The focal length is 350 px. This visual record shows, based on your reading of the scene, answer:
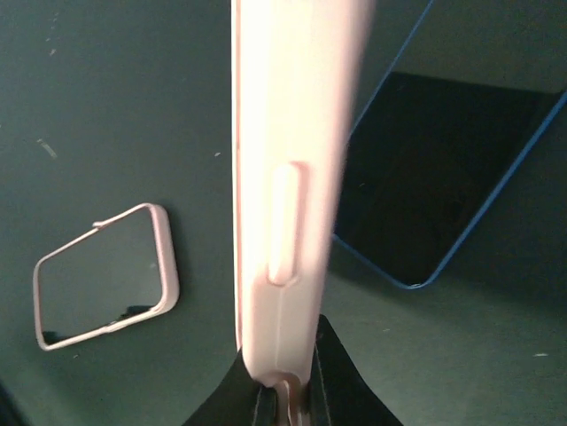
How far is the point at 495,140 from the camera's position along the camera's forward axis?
0.144m

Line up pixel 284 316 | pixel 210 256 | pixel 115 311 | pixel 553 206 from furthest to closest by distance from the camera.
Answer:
pixel 115 311 → pixel 210 256 → pixel 553 206 → pixel 284 316

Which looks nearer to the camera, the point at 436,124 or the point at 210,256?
the point at 436,124

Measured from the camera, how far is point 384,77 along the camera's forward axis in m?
0.173

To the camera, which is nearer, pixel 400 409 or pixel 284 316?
pixel 284 316

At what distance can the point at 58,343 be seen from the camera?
27.4cm

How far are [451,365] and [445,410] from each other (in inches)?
0.76

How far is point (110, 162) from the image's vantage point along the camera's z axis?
0.913 ft

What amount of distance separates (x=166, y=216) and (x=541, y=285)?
0.209 meters

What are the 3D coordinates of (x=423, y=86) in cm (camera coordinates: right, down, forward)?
(6.7, -5.9, 16.1)

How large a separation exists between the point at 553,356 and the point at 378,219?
85 mm

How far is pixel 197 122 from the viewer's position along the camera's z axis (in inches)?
9.32

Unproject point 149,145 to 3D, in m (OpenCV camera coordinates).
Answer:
(-0.097, -0.051, 0.258)

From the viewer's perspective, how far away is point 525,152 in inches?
5.48

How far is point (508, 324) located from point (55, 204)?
0.346 meters

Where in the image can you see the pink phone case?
(283,133)

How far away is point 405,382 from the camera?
0.156m

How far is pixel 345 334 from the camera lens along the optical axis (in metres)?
0.172
